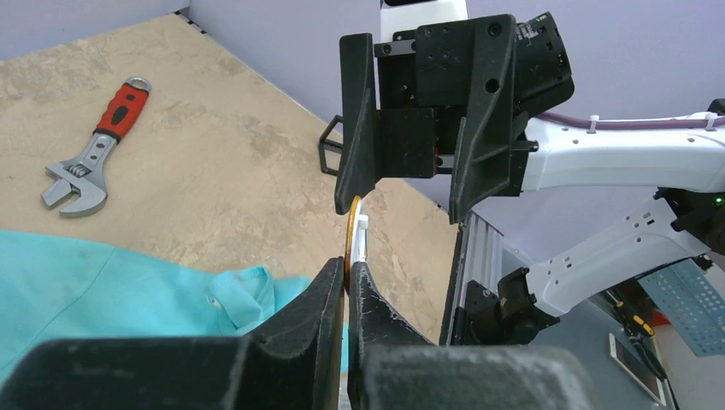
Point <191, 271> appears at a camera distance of 0.43 metres.
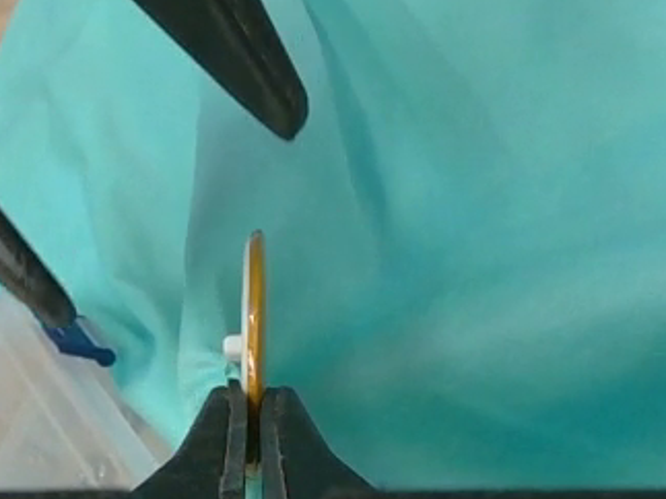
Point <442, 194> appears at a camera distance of 0.26 metres.
